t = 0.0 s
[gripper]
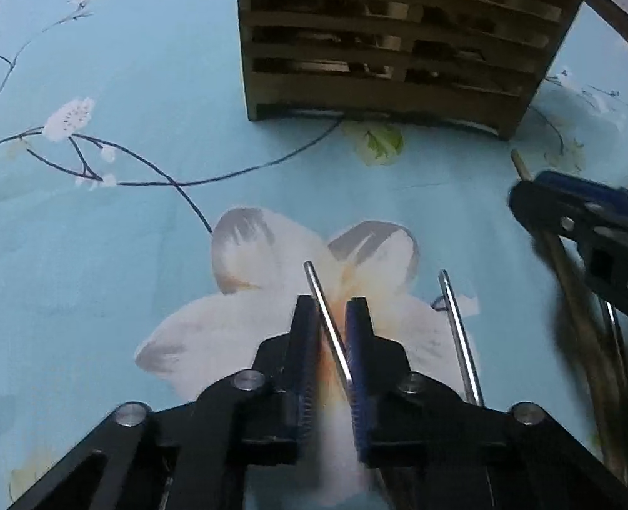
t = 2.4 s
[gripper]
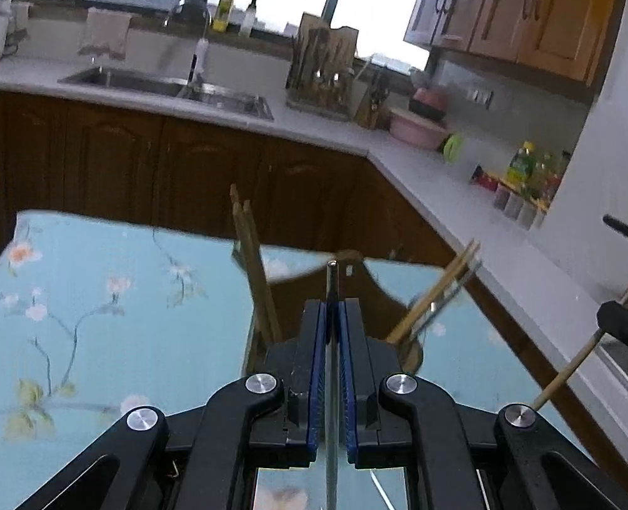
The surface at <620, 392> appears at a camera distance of 0.450 m.
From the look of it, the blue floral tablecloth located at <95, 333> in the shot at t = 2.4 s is 0.386 m from the camera.
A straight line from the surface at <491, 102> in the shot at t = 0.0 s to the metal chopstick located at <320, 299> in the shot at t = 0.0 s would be 0.127 m long.
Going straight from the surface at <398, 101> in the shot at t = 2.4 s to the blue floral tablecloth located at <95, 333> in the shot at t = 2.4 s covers 1.756 m.
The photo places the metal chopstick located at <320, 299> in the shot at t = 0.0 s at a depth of 0.132 m.
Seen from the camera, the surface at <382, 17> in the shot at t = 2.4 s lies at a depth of 1.709 m.
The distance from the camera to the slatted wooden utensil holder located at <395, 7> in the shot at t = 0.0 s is 0.125 m.
